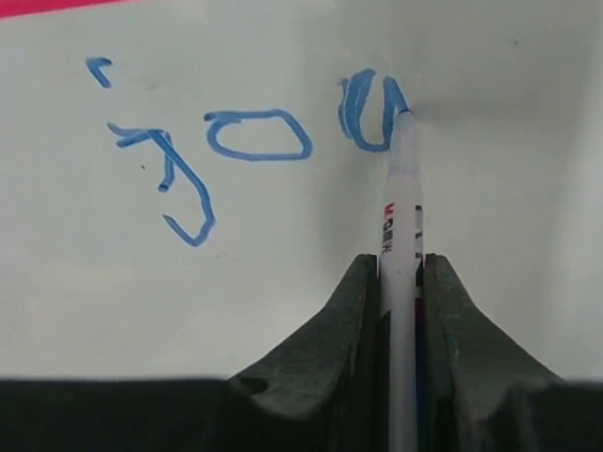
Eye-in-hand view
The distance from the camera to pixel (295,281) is 241 millimetres.
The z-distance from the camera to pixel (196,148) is 193 millimetres.
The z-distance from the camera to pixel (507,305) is 239 millimetres.
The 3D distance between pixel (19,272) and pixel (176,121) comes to 102 millimetres.
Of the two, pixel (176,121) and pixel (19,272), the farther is pixel (19,272).
